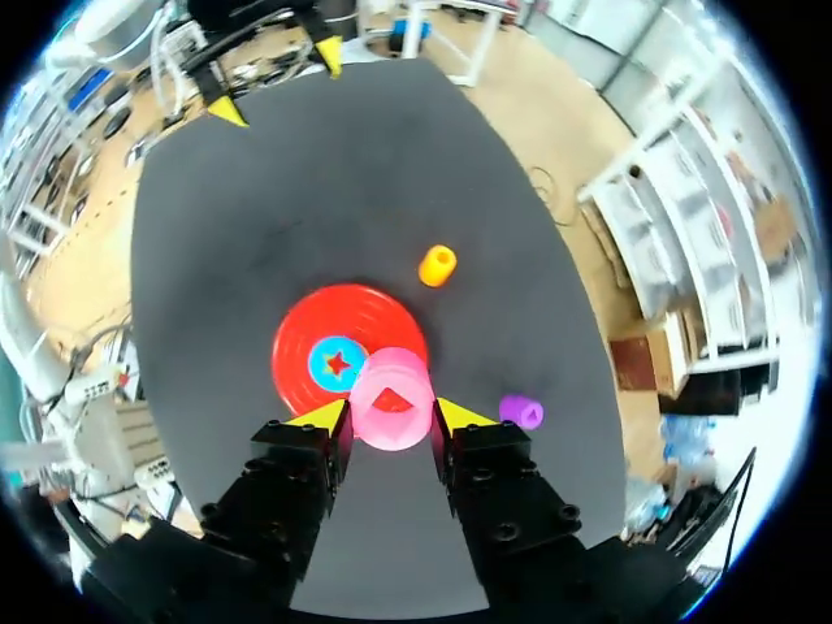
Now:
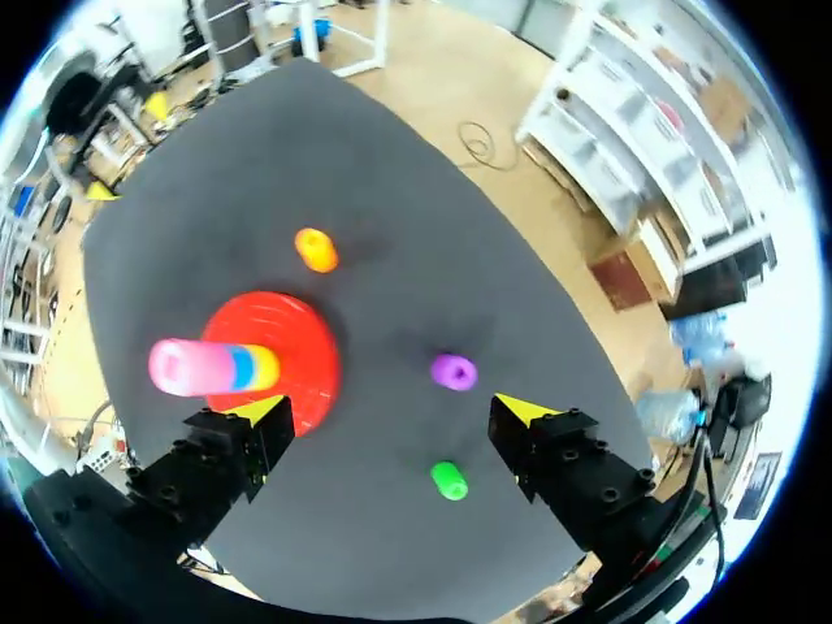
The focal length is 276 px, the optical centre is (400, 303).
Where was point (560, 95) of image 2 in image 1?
[632, 171]
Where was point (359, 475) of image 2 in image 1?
[404, 483]
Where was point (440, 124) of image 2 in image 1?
hidden
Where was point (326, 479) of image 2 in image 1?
[371, 481]
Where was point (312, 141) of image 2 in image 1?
[440, 152]
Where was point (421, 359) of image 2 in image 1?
[494, 392]
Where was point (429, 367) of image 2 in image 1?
[500, 401]
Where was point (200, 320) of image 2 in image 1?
[284, 294]
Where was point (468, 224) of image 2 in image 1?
[558, 284]
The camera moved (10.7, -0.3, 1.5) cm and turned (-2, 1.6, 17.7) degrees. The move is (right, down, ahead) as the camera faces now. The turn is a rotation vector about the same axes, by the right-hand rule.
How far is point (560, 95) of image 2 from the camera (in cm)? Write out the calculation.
Match in image 1: (632, 171)
Lens distortion: too large to triangulate
Depth ≈ 93.5 cm
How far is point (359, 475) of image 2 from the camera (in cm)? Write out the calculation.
Match in image 1: (404, 483)
Lens distortion: too large to triangulate
Depth ≈ 26.8 cm
